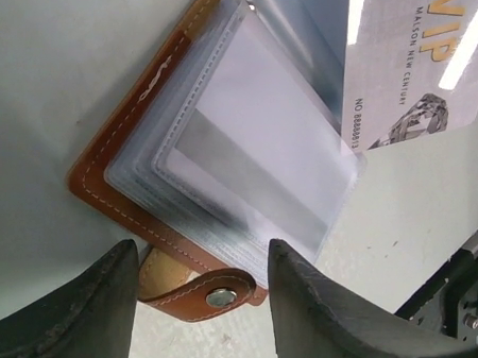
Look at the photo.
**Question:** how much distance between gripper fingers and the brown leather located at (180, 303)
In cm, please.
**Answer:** About 1.9 cm from the brown leather located at (180, 303).

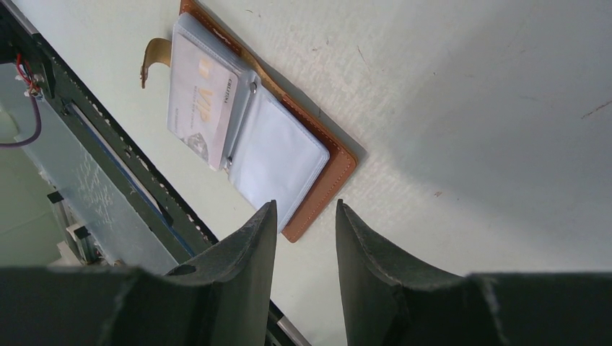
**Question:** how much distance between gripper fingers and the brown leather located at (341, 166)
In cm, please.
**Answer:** About 3.8 cm from the brown leather located at (341, 166).

